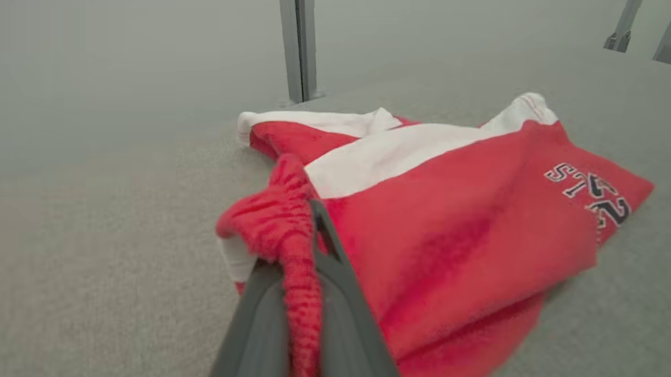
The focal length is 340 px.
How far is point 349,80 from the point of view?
0.713 metres

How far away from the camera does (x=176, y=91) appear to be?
1.783 ft

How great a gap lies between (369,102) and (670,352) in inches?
11.78

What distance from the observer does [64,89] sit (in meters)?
0.461

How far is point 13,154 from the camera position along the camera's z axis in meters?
0.473

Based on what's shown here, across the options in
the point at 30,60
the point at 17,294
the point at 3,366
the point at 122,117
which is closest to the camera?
the point at 3,366

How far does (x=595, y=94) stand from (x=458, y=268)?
0.385m

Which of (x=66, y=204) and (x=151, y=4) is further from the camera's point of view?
(x=151, y=4)

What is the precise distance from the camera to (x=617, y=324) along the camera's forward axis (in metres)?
0.181

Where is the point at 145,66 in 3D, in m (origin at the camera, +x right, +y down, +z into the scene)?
(-0.295, -0.188, 0.500)

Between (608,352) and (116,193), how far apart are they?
12.69 inches

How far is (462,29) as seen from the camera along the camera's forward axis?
0.773 metres

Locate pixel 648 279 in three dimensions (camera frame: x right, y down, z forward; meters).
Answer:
(0.173, 0.050, 0.202)

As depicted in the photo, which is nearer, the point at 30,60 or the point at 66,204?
the point at 66,204

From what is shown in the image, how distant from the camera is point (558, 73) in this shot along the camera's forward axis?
0.459 meters

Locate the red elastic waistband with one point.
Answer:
(289, 233)

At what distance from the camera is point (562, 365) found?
6.50 inches

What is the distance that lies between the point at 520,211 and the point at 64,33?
0.570 m
